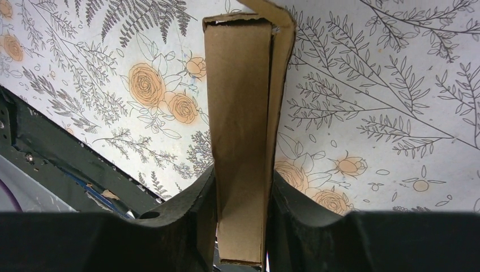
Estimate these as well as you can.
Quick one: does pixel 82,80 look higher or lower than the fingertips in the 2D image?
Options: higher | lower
higher

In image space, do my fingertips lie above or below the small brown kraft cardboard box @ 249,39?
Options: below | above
below

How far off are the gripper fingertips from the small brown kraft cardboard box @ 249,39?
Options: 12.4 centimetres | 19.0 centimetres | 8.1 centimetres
8.1 centimetres

